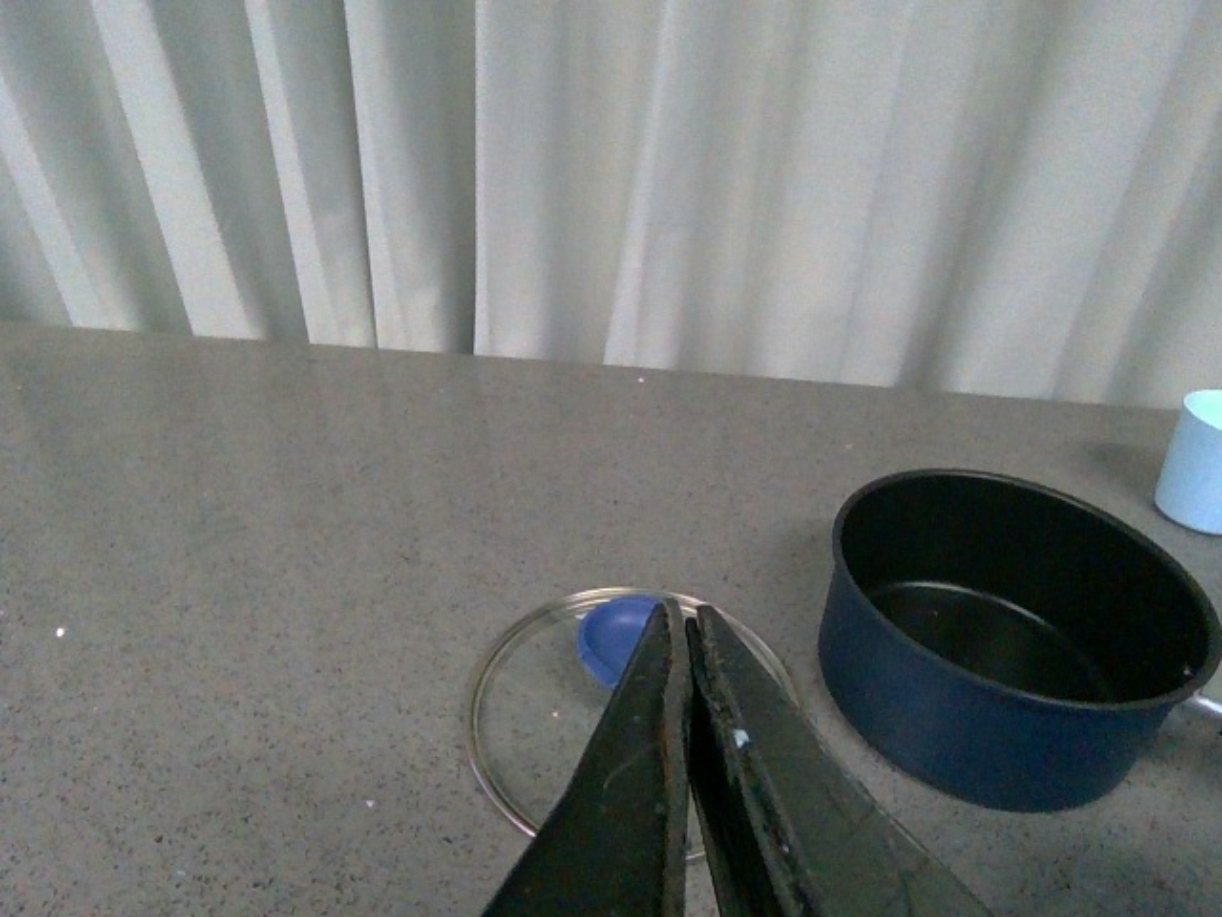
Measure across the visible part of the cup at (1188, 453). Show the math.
Physical size ≈ 9.4 cm
Opposite edges: (1188, 394), (1188, 526)
Apparent size = 526 - 394 = 132 px
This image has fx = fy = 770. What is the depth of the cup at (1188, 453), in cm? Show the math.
Depth = focal length · physical size / apparent size = 770 · 9.4 / 132 = 54.8 cm
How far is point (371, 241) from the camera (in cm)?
68.8
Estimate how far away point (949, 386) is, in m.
0.723
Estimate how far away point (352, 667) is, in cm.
41.5
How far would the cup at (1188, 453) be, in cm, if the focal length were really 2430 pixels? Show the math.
Depth = focal length · physical size / apparent size = 2430 · 9.4 / 132 = 173.0 cm
